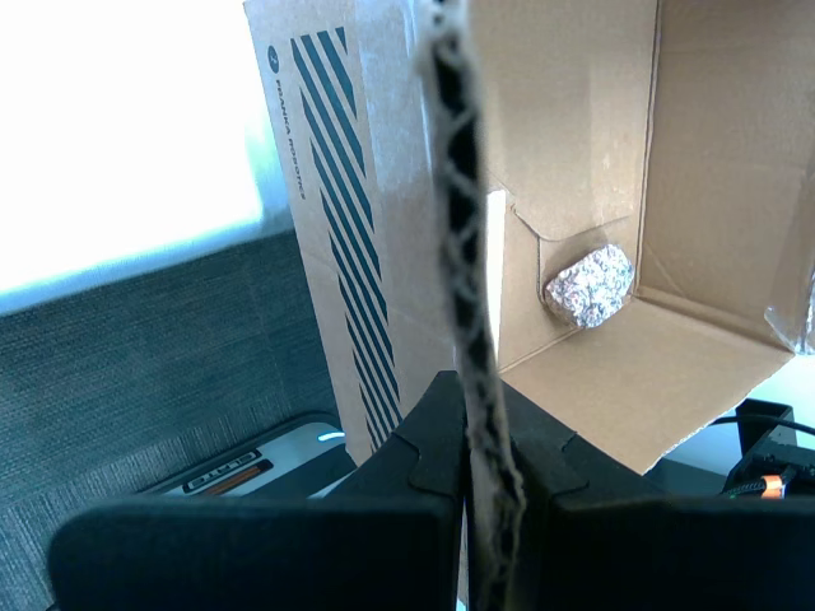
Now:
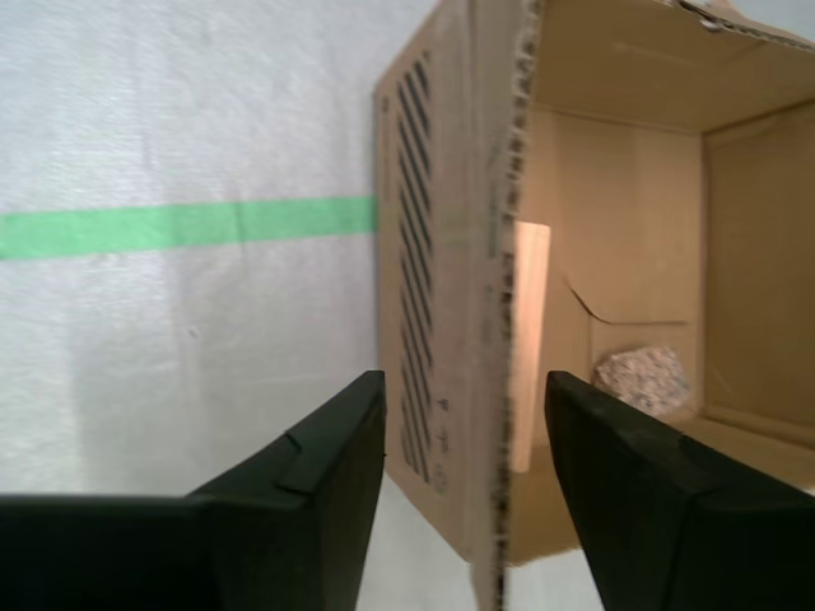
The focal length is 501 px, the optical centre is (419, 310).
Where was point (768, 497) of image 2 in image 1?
on the gripper
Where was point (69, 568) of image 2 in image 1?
on the gripper
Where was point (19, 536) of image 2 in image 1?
on the gripper
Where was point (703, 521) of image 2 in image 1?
on the gripper
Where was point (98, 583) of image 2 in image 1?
on the gripper
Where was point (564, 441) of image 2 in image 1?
on the gripper
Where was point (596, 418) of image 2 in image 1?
on the gripper
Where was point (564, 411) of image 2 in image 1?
on the gripper
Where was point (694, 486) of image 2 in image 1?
on the gripper
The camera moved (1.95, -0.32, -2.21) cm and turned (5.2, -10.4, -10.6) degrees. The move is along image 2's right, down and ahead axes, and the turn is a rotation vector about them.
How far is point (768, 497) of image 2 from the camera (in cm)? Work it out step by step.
In image 1: it moves with the camera, so can't triangulate
Depth by eye ≈ 5.6 cm
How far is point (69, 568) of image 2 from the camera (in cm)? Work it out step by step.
In image 1: it moves with the camera, so can't triangulate
Depth by eye ≈ 3.5 cm
